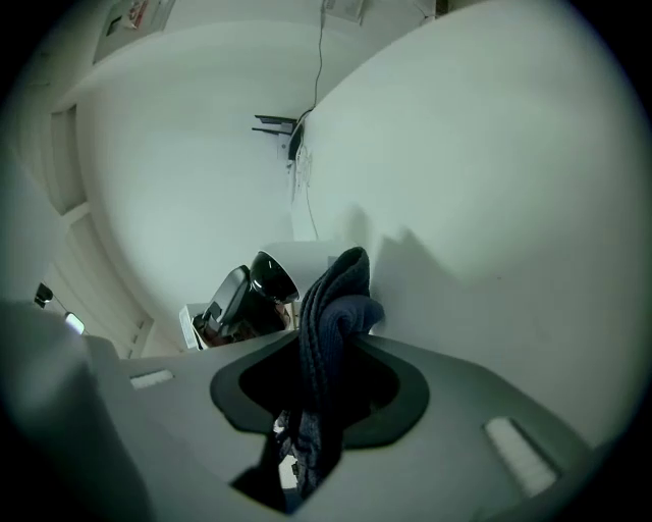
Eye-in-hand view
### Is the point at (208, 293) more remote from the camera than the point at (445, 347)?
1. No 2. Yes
2

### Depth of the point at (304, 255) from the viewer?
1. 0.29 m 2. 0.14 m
2

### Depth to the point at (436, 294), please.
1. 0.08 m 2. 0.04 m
1

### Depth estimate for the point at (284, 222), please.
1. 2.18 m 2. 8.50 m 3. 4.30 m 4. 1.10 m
4

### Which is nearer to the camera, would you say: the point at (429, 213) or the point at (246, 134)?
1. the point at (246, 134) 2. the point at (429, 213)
2

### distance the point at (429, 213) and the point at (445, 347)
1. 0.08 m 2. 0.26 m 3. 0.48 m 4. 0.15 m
1

